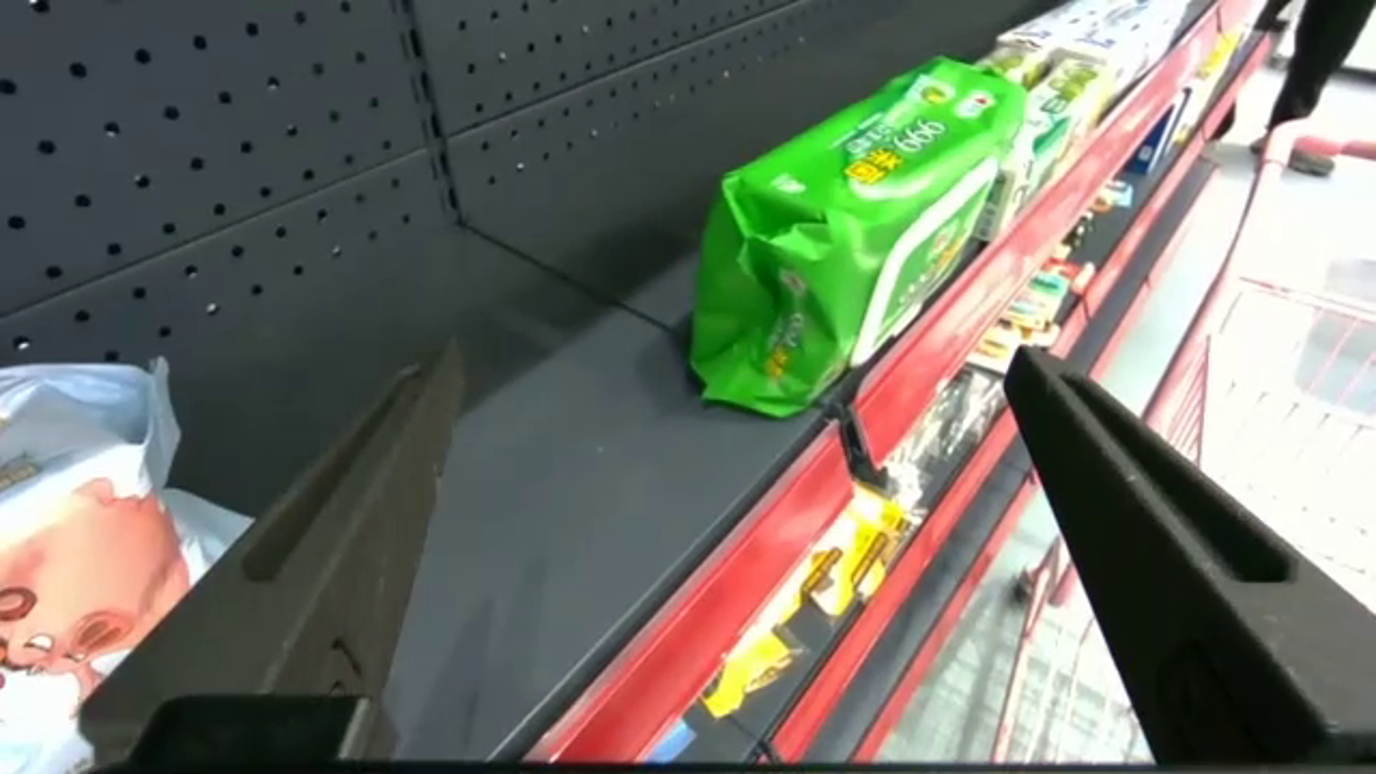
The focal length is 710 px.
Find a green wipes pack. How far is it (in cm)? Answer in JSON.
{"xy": [843, 218], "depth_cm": 26.3}
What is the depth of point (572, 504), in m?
0.31
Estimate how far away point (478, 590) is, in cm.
27.6
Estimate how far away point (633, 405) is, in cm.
34.8
